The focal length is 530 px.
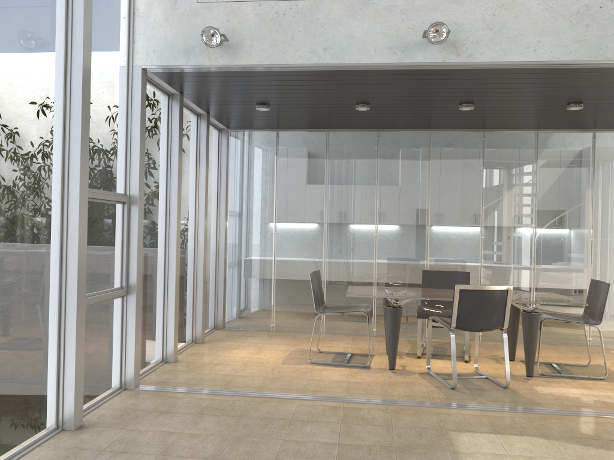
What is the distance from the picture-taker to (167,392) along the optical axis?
437cm

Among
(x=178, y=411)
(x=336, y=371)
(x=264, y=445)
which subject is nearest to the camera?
(x=264, y=445)

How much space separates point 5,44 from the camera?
2.94m

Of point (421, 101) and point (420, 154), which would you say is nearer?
point (421, 101)

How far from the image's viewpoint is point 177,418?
3.78m

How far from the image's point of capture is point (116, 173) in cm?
427

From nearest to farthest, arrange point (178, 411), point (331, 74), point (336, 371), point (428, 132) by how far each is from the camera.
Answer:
1. point (178, 411)
2. point (331, 74)
3. point (336, 371)
4. point (428, 132)

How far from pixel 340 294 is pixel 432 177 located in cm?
194

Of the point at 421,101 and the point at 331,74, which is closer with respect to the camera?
the point at 331,74

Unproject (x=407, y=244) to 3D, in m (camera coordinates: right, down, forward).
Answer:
(1.30, 0.19, 6.90)

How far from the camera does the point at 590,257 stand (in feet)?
21.7

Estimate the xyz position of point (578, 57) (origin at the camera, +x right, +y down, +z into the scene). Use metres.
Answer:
(2.06, -1.31, 4.04)

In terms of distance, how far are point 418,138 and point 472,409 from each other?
3801 millimetres

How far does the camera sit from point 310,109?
5847 mm

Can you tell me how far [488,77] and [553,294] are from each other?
2.50 meters

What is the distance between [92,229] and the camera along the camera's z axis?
3911 millimetres

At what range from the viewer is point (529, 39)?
4078mm

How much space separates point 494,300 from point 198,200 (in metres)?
3.46

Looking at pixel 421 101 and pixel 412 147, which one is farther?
pixel 412 147

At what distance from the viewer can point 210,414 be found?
12.7 feet

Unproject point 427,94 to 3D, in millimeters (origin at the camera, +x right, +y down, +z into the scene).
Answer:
(1154, -1303, 5102)

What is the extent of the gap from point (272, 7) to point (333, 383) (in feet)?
10.6

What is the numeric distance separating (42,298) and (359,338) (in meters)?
4.27
